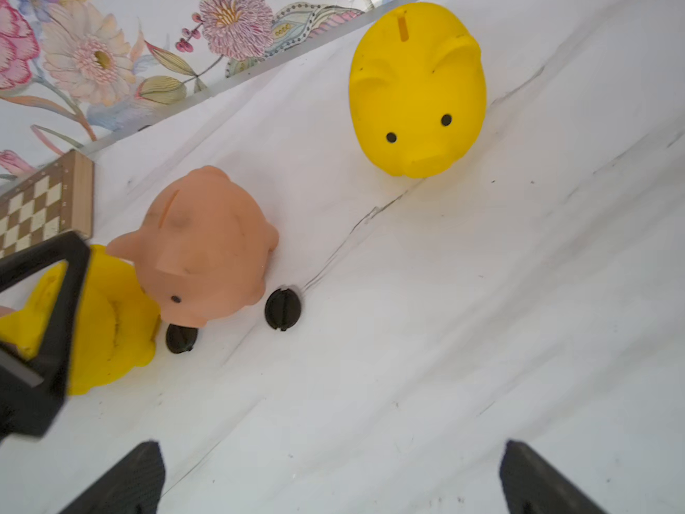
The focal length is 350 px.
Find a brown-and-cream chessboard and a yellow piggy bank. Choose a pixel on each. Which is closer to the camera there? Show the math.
Brown-and-cream chessboard: pixel (46, 208), depth: about 45.3 cm
Yellow piggy bank: pixel (418, 82), depth: about 22.3 cm
Compare the depths: 22.3 < 45.3
Closer to the camera: yellow piggy bank
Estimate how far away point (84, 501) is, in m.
0.07
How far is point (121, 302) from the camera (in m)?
0.31
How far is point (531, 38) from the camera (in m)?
0.31
